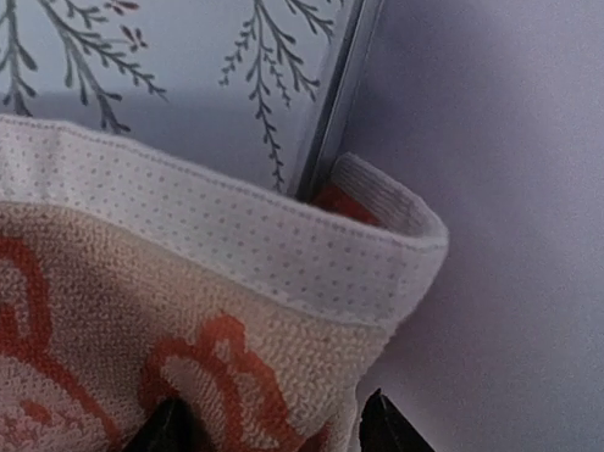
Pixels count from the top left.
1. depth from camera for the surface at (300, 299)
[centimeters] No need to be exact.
6 cm
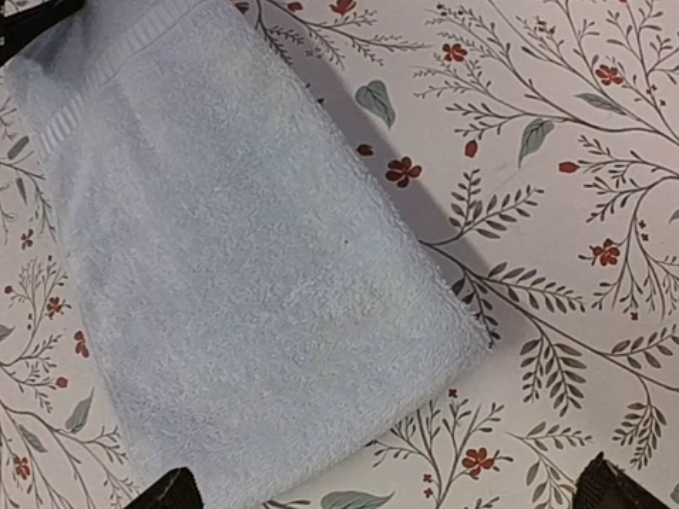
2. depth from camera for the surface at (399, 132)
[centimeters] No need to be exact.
24 cm
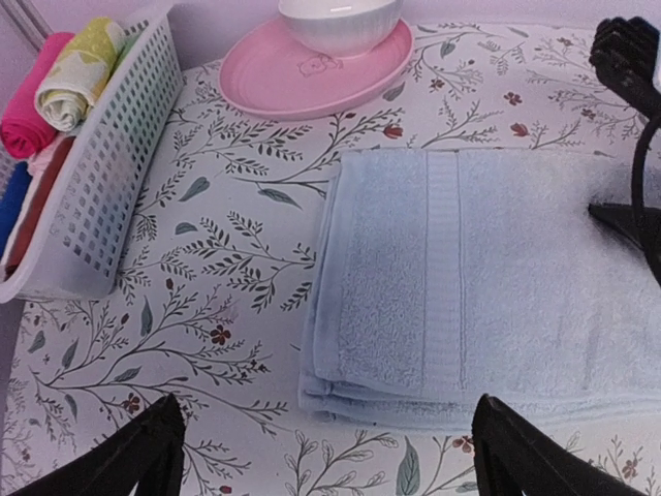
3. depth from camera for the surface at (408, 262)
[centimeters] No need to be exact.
22 cm
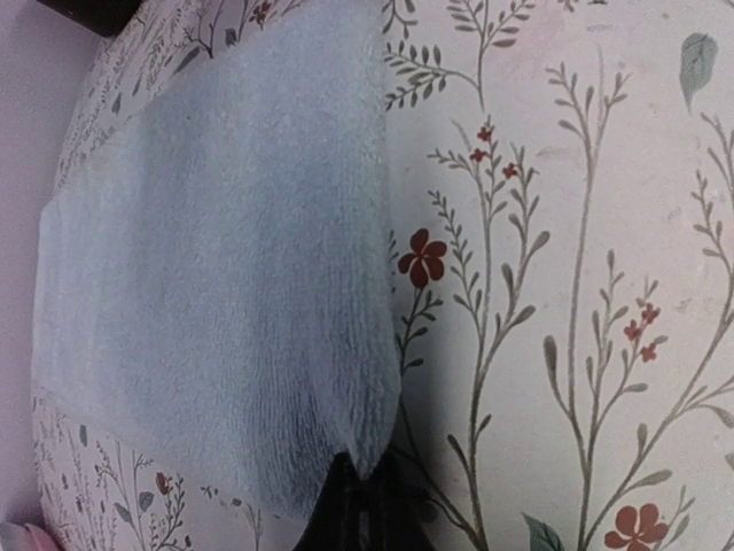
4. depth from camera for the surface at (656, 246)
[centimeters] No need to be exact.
7 cm
